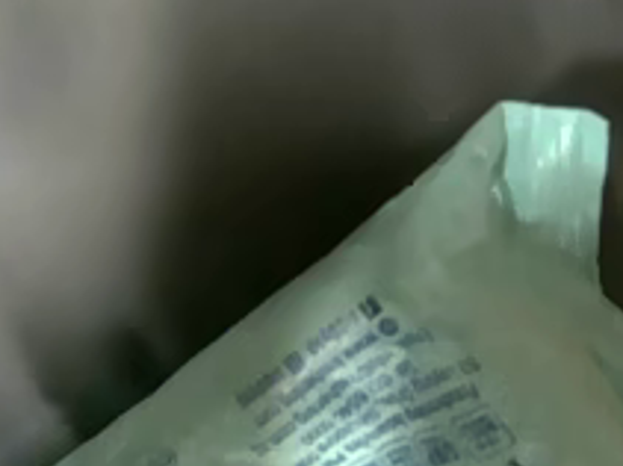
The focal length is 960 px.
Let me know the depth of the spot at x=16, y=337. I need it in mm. 111 millimeters.
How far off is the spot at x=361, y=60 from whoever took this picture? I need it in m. 0.089 meters.
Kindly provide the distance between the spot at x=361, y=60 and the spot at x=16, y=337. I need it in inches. 2.0 inches.
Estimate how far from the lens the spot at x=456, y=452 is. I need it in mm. 87 millimeters.
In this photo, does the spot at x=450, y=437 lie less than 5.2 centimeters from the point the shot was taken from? No.
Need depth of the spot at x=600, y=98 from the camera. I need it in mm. 90 millimeters.
